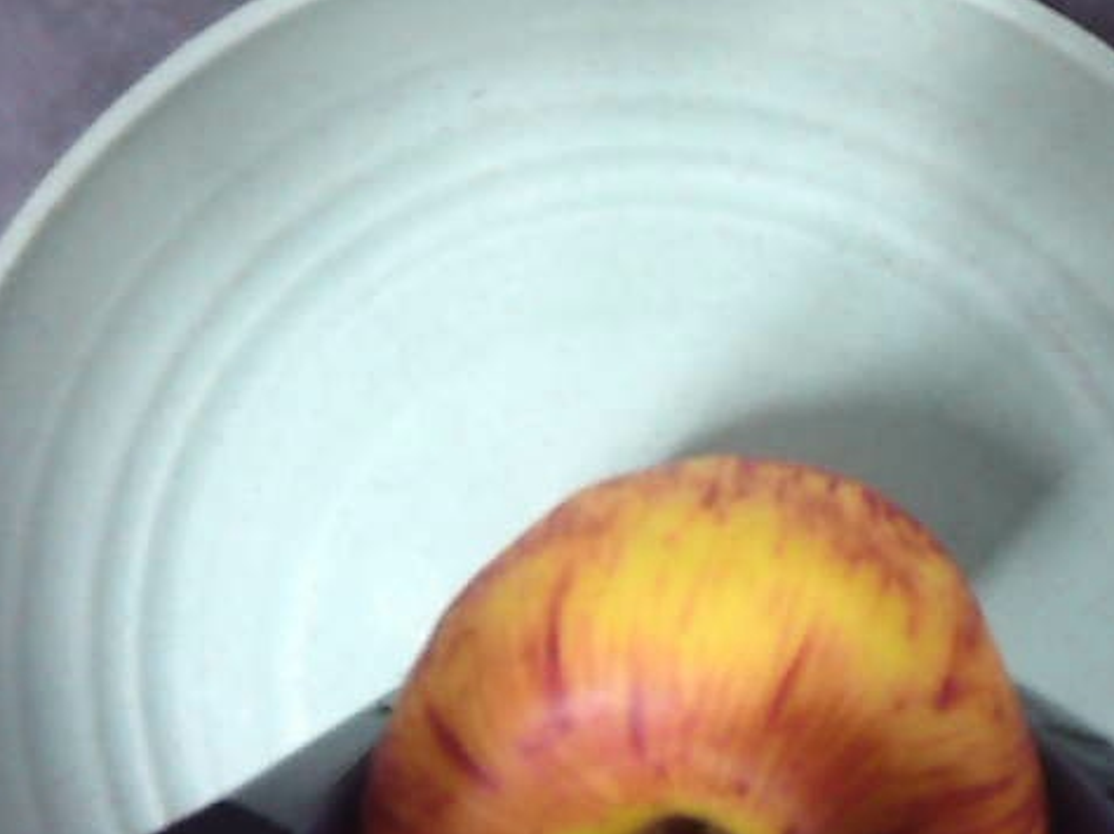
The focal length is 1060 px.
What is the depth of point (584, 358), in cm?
14.7
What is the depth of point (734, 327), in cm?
14.3
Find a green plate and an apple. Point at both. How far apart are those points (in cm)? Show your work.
Green plate: at (297, 409), depth ≈ 15.1 cm
Apple: at (717, 647), depth ≈ 8.1 cm
Gap in the image plane ≈ 6.4 cm
Depth gap = 15.1 - 8.1 = 7.0 cm
Total distance = √(gap in the image plane² + depth gap²) = √(6.4² + 7.0²) = 9.5 cm
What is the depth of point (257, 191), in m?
0.140
